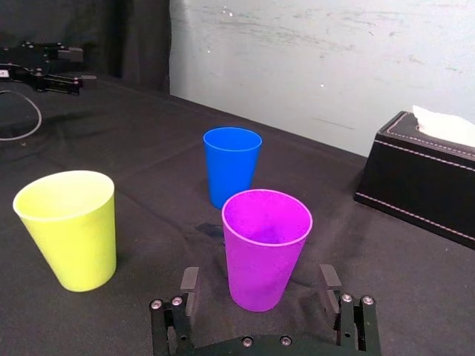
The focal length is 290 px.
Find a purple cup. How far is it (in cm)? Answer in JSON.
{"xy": [266, 248], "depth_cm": 17.9}
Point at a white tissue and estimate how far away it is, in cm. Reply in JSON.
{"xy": [447, 126], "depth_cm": 33.0}
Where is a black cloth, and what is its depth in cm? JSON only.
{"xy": [142, 142], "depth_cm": 47.9}
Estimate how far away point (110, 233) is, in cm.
22.3
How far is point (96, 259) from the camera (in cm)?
21.8
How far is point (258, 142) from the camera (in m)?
0.318
